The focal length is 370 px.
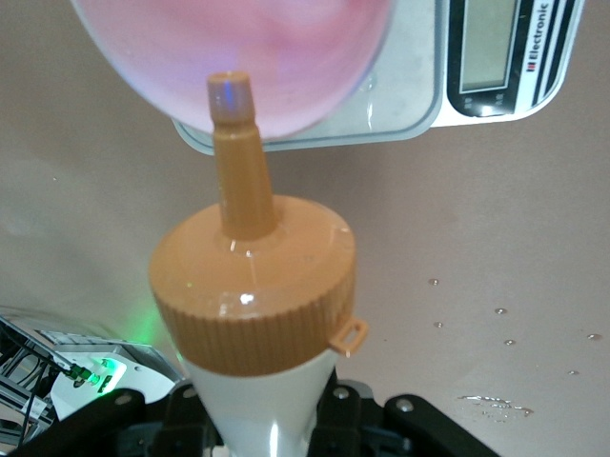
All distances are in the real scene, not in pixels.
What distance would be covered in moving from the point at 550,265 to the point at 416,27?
219mm

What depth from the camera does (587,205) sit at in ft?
0.778

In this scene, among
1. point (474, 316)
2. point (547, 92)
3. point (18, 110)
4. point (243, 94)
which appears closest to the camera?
point (243, 94)

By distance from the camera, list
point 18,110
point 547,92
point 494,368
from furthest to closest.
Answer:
point 494,368 → point 18,110 → point 547,92

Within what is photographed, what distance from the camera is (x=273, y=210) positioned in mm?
85

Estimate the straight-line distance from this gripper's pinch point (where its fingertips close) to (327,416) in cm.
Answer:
6.2

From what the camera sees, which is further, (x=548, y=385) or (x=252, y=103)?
(x=548, y=385)

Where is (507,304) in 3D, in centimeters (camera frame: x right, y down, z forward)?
(17.5, 6.5, 32.1)

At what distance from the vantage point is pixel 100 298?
47.2 centimetres

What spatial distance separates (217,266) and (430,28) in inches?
5.54

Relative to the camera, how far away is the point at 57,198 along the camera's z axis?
0.343 metres

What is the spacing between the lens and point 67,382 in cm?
59.1

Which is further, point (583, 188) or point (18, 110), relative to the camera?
point (18, 110)

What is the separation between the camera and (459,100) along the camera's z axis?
0.187m

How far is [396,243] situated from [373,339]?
0.515 feet

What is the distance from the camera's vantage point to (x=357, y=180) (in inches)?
10.26

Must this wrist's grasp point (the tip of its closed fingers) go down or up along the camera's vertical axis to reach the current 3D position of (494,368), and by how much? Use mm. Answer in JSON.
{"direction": "down", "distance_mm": 92}

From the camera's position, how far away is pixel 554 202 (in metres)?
0.240

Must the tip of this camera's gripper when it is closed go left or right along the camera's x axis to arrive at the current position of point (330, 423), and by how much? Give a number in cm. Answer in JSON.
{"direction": "right", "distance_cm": 1.7}

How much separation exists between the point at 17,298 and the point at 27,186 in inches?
11.13

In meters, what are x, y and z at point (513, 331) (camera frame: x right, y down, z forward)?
(0.195, 0.096, 0.346)

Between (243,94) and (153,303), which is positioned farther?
(153,303)

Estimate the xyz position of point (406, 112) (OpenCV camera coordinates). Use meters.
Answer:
(0.049, -0.058, 0.182)

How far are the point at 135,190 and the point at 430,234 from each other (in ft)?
0.806

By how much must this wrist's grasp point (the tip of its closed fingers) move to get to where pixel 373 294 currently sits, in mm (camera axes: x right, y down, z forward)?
(73, 2, 186)

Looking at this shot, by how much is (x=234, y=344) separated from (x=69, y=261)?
0.435 meters

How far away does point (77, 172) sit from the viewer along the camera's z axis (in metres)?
0.312
